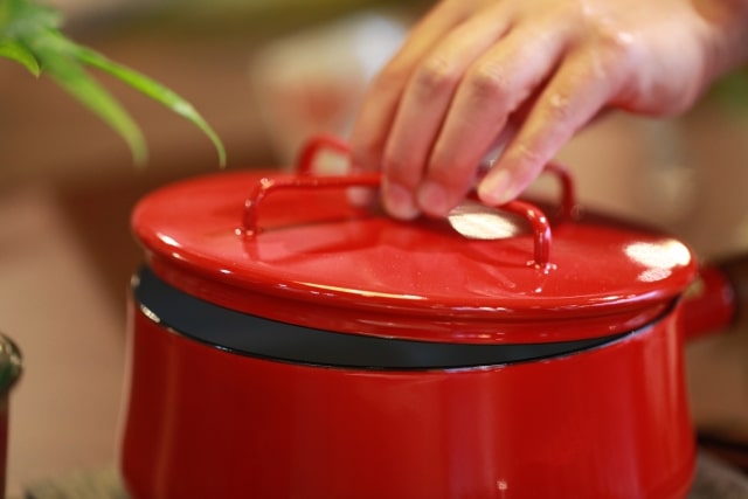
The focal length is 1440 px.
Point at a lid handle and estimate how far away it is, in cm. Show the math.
Position in the image: (375, 180)
Endpoints: (261, 180), (572, 215)
Size in pixels = √((572 - 261)² + (215 - 180)²) = 313 px
True size ≈ 11.7 cm
Depth = focal length · true size / size in pixels = 1440 · 11.7 / 313 = 53.8 cm
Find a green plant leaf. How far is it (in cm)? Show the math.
Position in the image: (149, 91)
Endpoints: (64, 41), (224, 148)
Size in pixels = √((224 - 64)² + (148 - 41)²) = 192 px
True size ≈ 6.8 cm
Depth = focal length · true size / size in pixels = 1440 · 6.8 / 192 = 51.0 cm
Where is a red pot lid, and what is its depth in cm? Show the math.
Position in the image: (403, 264)
Endpoints: (137, 231), (679, 292)
Size in pixels = √((679 - 137)² + (292 - 231)²) = 545 px
True size ≈ 19.2 cm
Depth = focal length · true size / size in pixels = 1440 · 19.2 / 545 = 50.7 cm
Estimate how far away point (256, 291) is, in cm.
49.0
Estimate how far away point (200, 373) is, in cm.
50.9
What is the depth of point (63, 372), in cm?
74.6
